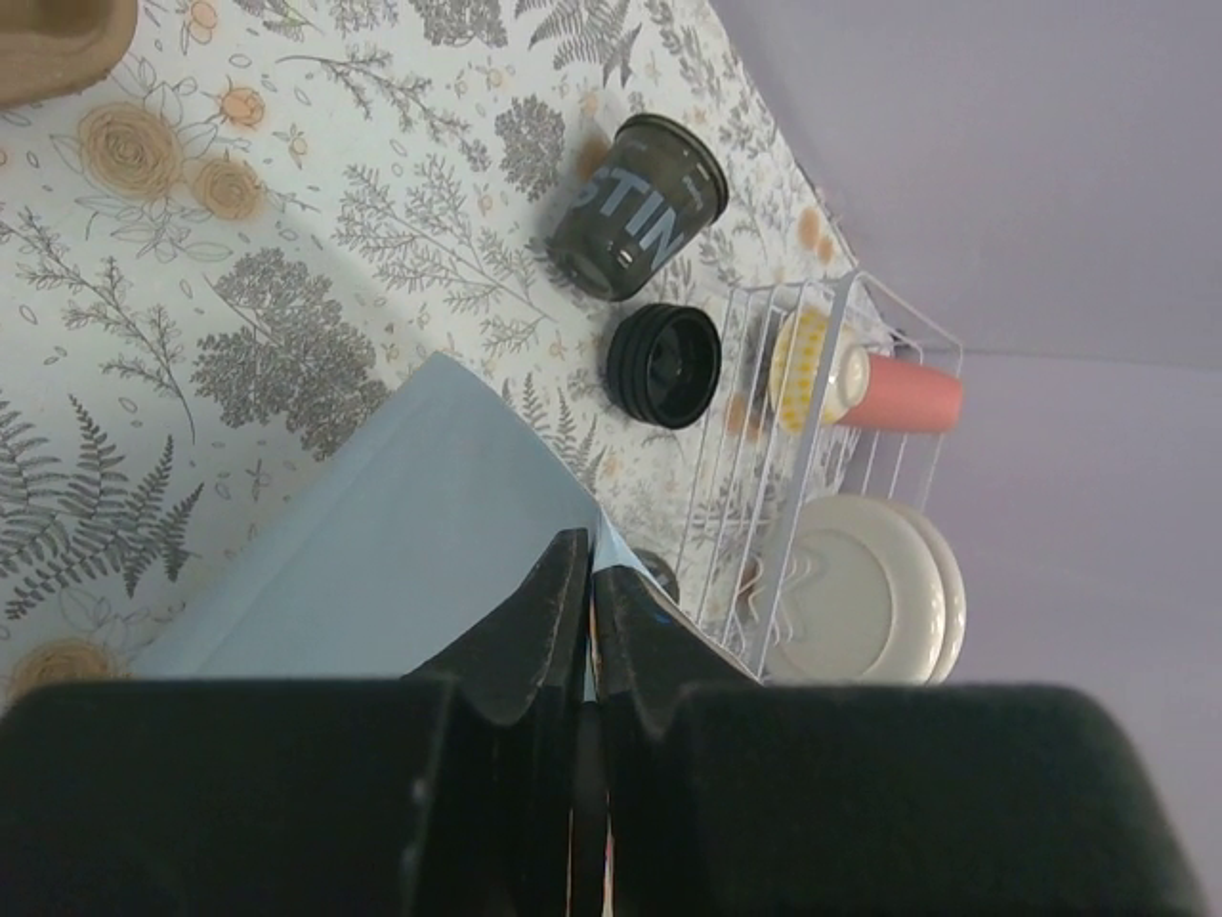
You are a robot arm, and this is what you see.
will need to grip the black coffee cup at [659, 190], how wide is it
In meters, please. 0.072 metres.
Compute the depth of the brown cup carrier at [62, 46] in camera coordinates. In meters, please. 0.253 metres.
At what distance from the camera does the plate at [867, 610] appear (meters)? 0.629 metres.
